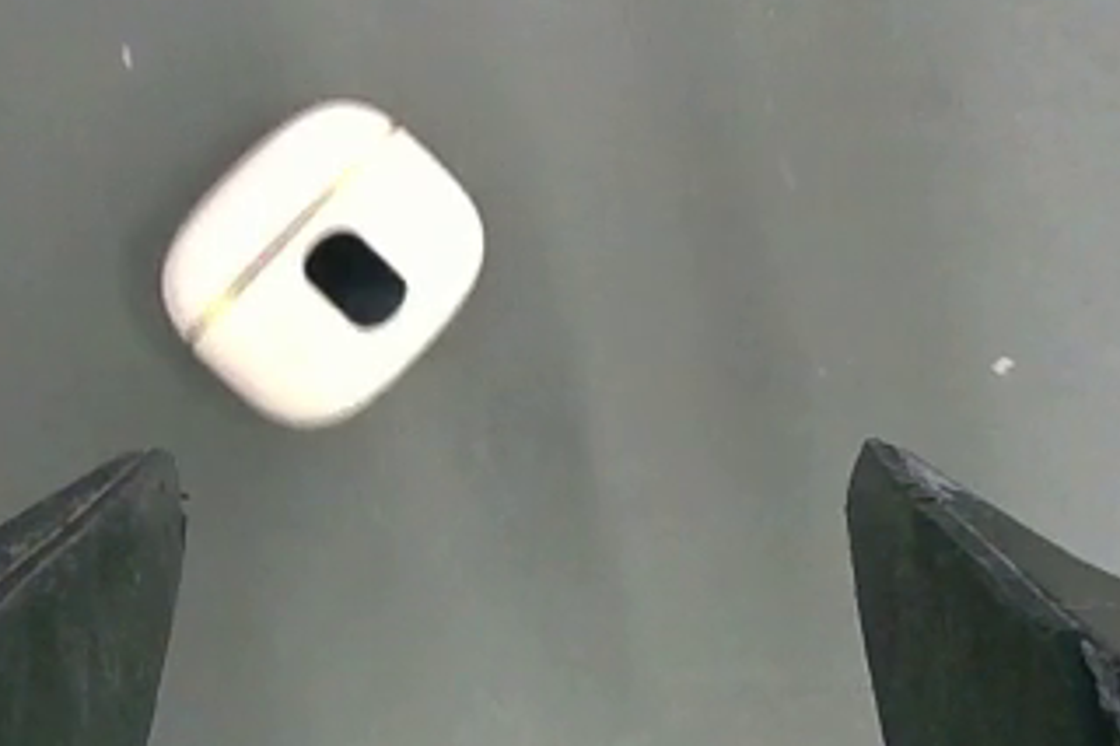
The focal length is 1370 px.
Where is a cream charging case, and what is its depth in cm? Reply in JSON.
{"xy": [323, 264], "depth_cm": 23.2}
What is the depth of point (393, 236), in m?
0.235
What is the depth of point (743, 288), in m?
0.270
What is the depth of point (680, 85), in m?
0.271
